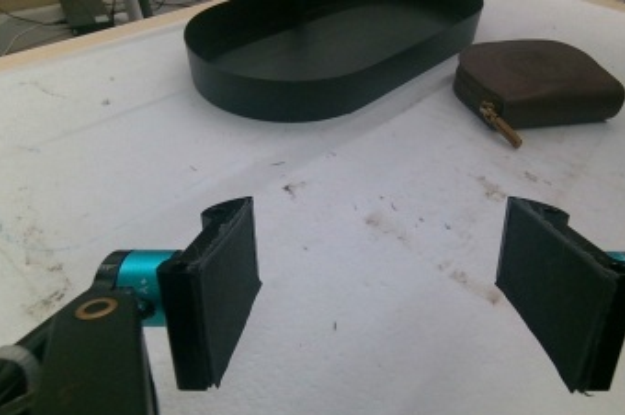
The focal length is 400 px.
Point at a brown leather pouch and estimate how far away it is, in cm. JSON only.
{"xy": [532, 83], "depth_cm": 27.1}
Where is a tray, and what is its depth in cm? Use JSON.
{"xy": [296, 59], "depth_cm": 33.1}
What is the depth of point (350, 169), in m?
0.238
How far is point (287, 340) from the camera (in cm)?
16.1
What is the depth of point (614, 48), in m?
0.389
